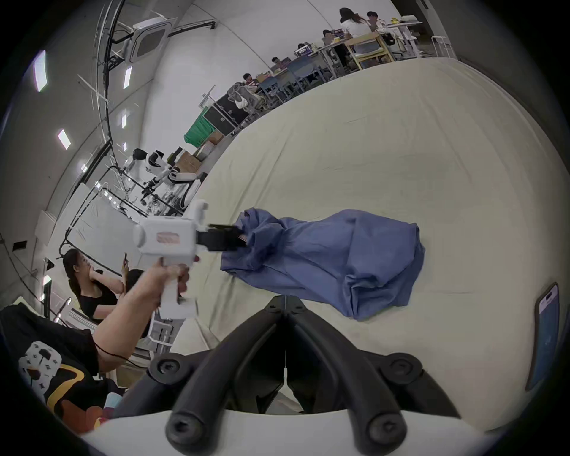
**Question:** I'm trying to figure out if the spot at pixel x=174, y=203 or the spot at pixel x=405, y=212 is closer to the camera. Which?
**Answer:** The spot at pixel x=405, y=212 is nearer.

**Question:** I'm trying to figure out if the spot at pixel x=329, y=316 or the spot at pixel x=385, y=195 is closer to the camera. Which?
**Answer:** The spot at pixel x=329, y=316 is nearer.

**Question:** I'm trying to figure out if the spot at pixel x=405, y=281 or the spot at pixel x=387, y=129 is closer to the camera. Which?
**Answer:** The spot at pixel x=405, y=281 is nearer.

